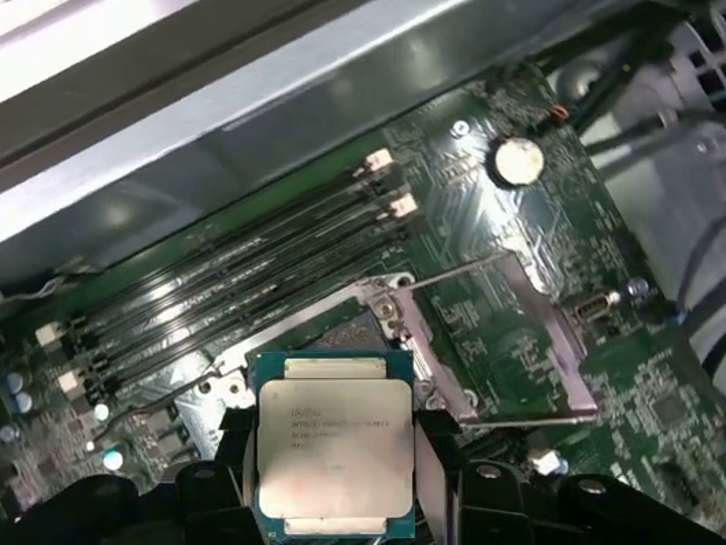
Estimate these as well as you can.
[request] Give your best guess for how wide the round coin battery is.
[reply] 2.4 cm
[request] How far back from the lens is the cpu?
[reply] 14.5 cm
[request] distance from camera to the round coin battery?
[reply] 22.7 cm
